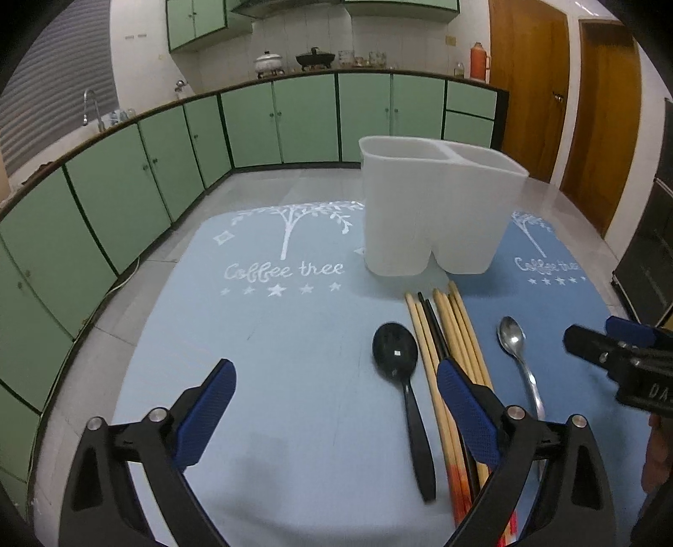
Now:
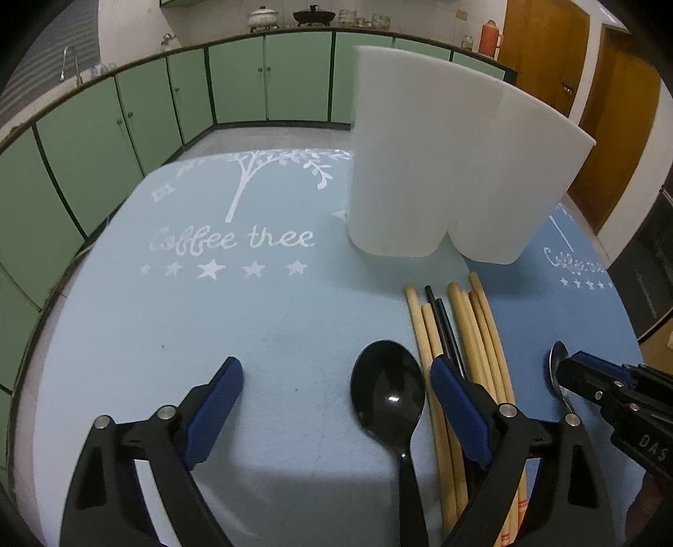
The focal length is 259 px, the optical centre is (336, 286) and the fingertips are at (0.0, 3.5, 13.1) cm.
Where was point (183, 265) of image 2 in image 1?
[255, 288]
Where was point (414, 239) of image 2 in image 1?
[408, 263]
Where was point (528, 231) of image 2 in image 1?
[490, 249]
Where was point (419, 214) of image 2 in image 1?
[408, 247]
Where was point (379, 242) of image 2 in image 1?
[386, 267]
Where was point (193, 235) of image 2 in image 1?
[259, 269]
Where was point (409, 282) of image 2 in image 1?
[407, 291]
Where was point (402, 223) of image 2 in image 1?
[398, 254]
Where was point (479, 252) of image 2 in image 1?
[455, 267]
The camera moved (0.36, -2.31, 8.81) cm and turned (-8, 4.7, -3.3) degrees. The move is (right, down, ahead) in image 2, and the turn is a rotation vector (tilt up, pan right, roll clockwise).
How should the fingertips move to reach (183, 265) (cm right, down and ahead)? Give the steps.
In image 1: (255, 288)
Lens distortion: too large to triangulate
Depth ≈ 15.3 cm
Right of the camera ≈ -10.4 cm
Down from the camera ≈ -1.4 cm
Offset = (right, down, depth) − fingertips = (-10.4, -1.4, 15.3) − (0.0, 3.5, 13.1) = (-10.4, -4.9, 2.2) cm
If I closed now, would that point be between the fingertips? no
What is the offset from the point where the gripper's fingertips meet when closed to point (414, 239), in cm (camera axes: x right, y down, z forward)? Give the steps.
In image 1: (408, 263)
Lens distortion: small
Corrected for the turn = (408, 263) rotated by (8, -4.7, 3.3) degrees = (389, 230)
Disparity in x = 389 − 414 = -25 px
Pixels from centre = 389 − 336 = 53 px
Depth = (focal length × move right − pixels from centre × move ahead) ÷ disparity = (259 × 0.36 − 53 × 8.81) ÷ (-25) = (93.24 − 466.93) ÷ (-25) = -373.69 ÷ (-25) = 14.9 cm
Right of the camera ≈ 4.8 cm
Down from the camera ≈ -2.8 cm
Offset = (right, down, depth) − fingertips = (4.8, -2.8, 14.9) − (0.0, 3.5, 13.1) = (4.8, -6.3, 1.8) cm
If I closed now, would that point be between the fingertips? no
